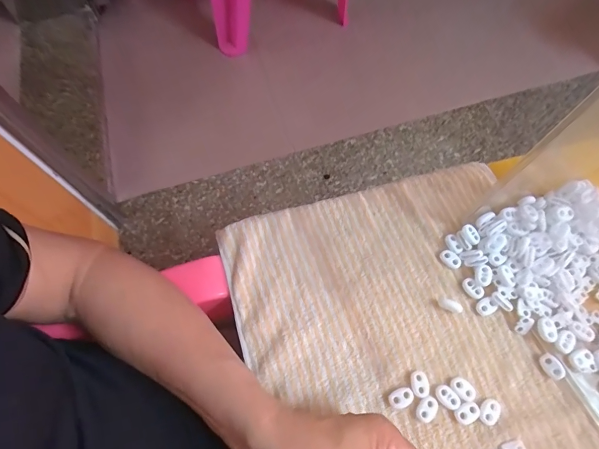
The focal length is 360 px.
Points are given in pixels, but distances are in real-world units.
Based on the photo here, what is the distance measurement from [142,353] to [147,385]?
0.04m

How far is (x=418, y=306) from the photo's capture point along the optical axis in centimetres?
36.2

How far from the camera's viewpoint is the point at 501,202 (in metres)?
0.38

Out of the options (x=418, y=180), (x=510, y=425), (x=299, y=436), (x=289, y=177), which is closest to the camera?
(x=299, y=436)

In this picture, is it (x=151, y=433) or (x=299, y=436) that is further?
(x=151, y=433)

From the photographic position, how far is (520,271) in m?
0.36

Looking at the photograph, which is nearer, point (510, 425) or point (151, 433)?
point (151, 433)

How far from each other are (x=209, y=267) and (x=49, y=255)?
0.14 meters

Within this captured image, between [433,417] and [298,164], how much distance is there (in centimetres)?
83.1

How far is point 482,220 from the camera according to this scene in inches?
14.95

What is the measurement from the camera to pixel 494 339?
348mm

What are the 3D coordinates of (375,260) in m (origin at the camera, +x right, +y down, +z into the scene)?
(0.081, 0.039, 0.385)

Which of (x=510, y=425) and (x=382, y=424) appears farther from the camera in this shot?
(x=510, y=425)

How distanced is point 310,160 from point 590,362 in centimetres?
82.9

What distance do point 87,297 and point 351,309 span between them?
9.39 inches

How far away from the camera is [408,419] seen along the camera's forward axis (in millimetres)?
322

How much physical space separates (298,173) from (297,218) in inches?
25.05

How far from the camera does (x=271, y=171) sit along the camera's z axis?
1.03 meters

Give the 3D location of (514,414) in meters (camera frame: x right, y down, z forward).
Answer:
(0.190, 0.168, 0.320)

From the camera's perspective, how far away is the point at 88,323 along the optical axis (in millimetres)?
302

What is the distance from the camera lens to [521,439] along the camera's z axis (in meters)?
0.31

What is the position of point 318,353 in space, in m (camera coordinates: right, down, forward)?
(0.018, 0.124, 0.345)

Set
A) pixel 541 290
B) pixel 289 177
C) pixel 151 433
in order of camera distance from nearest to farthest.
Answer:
pixel 151 433
pixel 541 290
pixel 289 177
